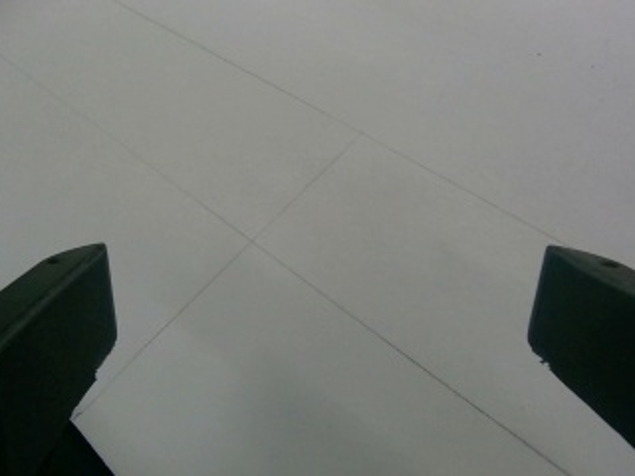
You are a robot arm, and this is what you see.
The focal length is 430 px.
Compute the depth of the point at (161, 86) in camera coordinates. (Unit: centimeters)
27.0 cm
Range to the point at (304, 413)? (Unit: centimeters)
17.2 cm
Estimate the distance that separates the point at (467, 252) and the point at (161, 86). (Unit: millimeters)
209 mm
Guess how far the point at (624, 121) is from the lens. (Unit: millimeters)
257 mm
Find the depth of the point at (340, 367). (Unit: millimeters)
182 mm
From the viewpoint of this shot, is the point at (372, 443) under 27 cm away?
Yes
